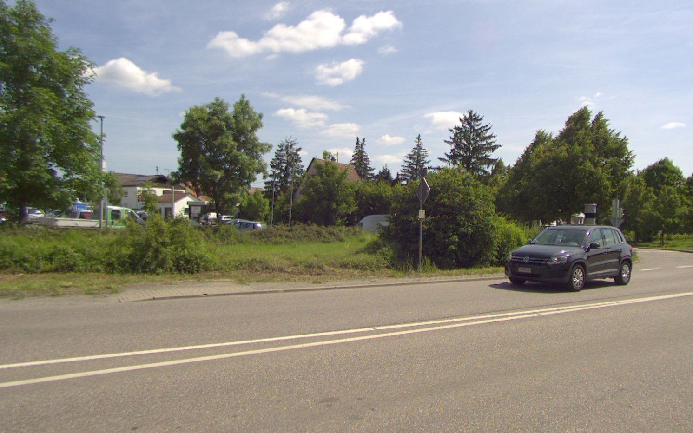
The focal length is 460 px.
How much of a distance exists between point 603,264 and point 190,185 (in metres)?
20.9

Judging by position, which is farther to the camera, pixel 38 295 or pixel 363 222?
pixel 363 222

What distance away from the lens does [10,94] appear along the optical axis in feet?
56.9

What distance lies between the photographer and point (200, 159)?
958 inches

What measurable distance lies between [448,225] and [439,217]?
1.80 feet

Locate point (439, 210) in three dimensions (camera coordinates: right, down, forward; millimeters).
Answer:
(4202, -260, 20671)

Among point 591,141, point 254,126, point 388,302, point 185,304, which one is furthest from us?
point 591,141

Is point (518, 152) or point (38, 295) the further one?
point (518, 152)

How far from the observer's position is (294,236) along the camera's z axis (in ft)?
91.6

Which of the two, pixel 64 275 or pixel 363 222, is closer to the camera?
pixel 64 275

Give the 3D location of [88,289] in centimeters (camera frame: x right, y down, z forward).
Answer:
(-520, 142, 919)

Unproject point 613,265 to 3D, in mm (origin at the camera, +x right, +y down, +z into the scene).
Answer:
(7368, 1311, 12619)

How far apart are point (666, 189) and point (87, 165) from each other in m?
77.5

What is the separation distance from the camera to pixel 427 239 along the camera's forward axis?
66.7ft

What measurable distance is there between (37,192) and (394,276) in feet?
51.1

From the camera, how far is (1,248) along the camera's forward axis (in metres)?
12.8

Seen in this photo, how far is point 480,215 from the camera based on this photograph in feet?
67.0

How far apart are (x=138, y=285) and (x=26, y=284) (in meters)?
2.32

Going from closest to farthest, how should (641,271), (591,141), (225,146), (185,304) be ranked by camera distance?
(185,304)
(641,271)
(225,146)
(591,141)

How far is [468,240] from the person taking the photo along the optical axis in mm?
20290

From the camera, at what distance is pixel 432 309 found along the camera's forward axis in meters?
8.10

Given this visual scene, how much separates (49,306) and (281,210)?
5149cm

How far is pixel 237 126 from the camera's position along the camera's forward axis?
84.4 feet
